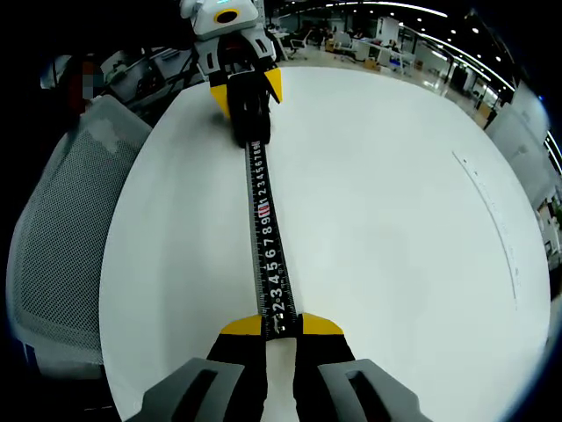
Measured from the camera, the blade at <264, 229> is 5.6 inches away.
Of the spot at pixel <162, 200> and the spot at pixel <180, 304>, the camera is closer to the spot at pixel <180, 304>.
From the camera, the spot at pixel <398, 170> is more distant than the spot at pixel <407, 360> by 3.3 inches.
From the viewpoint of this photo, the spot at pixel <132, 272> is 5.4 inches away.
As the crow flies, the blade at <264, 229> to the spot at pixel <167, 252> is 3.8 inches.
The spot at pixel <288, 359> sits 4.2 inches from the camera.
